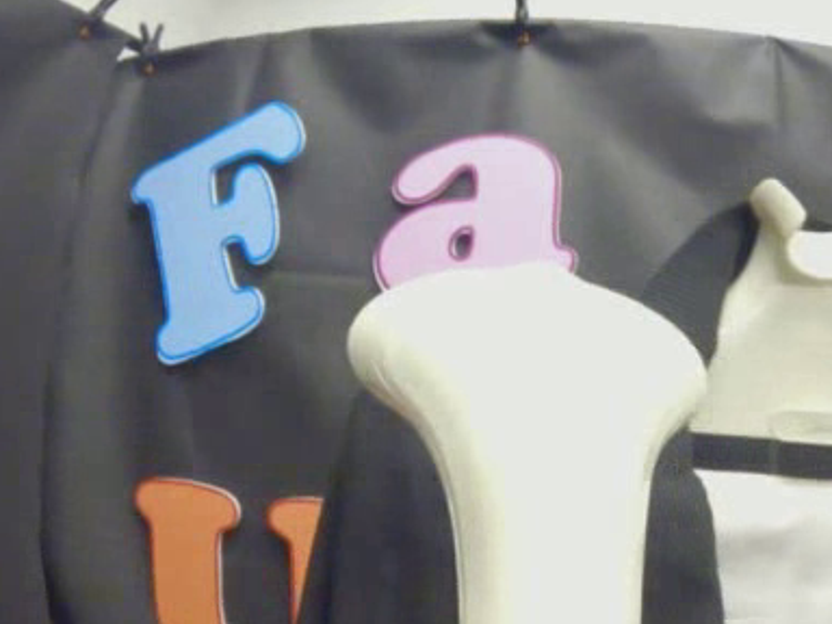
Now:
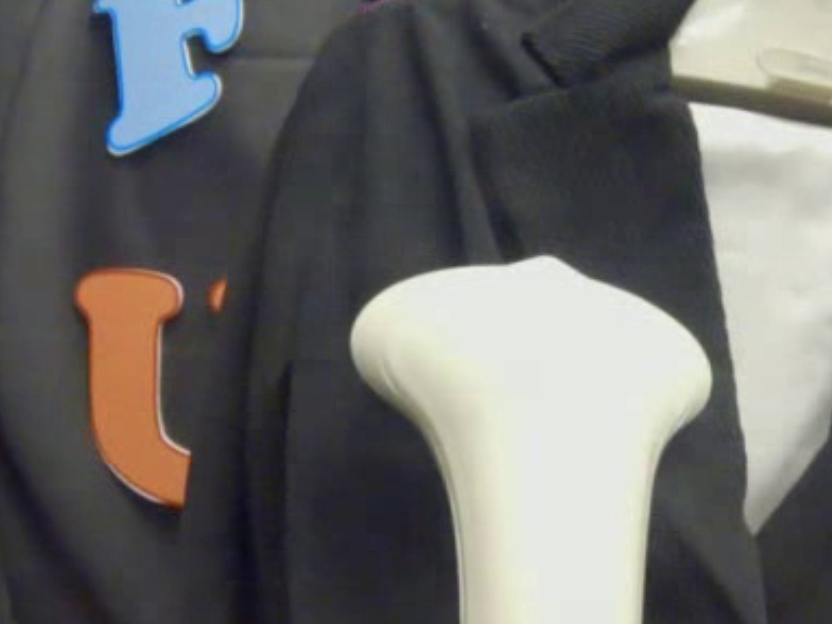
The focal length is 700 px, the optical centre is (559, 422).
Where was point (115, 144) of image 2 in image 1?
[165, 352]
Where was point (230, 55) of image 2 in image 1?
[270, 268]
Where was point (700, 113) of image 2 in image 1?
[720, 495]
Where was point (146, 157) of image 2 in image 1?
[195, 368]
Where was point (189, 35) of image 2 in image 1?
[228, 242]
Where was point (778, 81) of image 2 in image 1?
[790, 443]
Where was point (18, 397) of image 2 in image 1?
[84, 588]
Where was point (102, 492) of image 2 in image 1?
out of view
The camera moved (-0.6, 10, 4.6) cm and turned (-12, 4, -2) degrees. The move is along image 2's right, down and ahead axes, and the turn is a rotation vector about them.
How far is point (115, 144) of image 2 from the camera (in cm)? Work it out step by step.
In image 1: (165, 352)
Lens distortion: too large to triangulate
Depth by eye ≈ 58.9 cm
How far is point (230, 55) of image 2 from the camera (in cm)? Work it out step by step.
In image 1: (270, 268)
Lens distortion: too large to triangulate
Depth by eye ≈ 58.6 cm
